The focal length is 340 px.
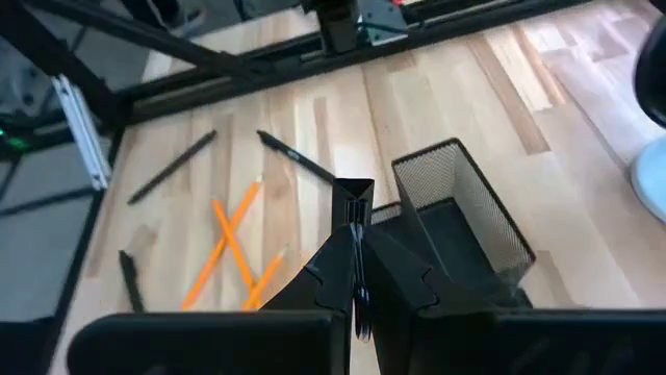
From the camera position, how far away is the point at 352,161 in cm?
38.8

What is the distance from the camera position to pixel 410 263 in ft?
0.26

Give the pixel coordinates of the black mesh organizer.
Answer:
[457,208]

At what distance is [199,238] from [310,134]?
180mm

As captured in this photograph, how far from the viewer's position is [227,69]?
0.46m

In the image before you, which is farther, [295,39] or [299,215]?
[295,39]

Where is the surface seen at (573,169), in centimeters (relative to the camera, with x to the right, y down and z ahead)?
(23.1, -1.4, 32.0)

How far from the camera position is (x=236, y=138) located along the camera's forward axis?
45.4 centimetres

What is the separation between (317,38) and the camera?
494 millimetres

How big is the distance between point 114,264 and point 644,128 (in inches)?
22.86

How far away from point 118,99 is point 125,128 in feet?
0.15

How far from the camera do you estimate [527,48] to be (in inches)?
16.07

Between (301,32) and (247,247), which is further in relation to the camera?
(301,32)

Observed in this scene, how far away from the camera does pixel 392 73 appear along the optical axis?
445 millimetres

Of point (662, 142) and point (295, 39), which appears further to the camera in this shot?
point (295, 39)

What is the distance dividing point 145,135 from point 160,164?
0.246ft

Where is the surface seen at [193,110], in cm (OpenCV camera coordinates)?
(-20.8, -11.1, 50.8)

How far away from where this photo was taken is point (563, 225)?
297 mm
